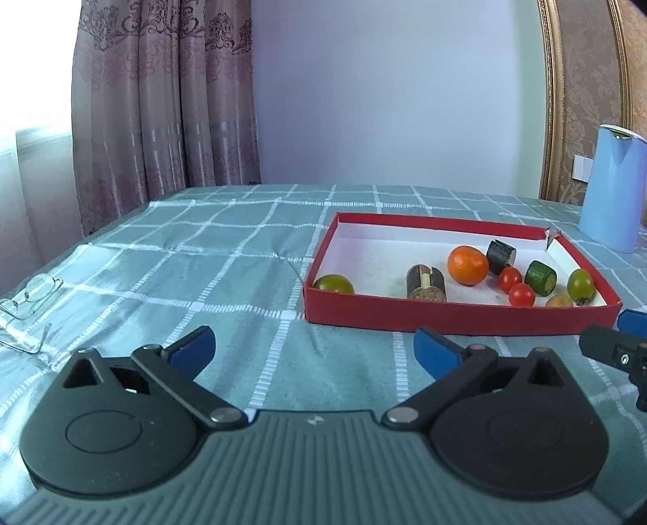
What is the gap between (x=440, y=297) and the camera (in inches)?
8.61

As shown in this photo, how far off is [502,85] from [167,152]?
3.926ft

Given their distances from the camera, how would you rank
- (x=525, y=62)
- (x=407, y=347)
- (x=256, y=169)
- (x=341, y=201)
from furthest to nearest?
(x=256, y=169), (x=525, y=62), (x=341, y=201), (x=407, y=347)

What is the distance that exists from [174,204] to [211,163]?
527 mm

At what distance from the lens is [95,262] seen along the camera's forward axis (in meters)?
0.343

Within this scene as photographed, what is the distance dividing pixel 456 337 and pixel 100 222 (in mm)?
908

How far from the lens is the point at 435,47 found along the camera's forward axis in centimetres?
86.9

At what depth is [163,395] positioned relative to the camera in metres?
0.069

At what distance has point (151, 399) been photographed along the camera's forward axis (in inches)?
2.36

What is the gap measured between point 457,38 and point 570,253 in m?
0.991

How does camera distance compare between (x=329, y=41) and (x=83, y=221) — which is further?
(x=329, y=41)

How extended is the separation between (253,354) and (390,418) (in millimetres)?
165

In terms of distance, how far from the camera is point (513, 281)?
25.1 cm

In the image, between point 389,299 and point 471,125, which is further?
point 471,125

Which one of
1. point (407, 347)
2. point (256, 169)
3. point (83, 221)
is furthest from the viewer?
point (256, 169)

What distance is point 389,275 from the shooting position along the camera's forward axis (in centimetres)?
30.5

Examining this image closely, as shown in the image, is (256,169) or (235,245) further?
(256,169)

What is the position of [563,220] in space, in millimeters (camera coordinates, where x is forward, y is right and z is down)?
(472, 522, -74)

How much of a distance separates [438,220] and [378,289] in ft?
0.494

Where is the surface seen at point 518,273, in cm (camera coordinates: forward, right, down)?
(25.4, 20.4, 1.7)

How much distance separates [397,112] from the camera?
104.3cm

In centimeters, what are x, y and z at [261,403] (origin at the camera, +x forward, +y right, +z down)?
(16.9, -3.4, 9.1)

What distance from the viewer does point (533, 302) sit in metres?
0.226
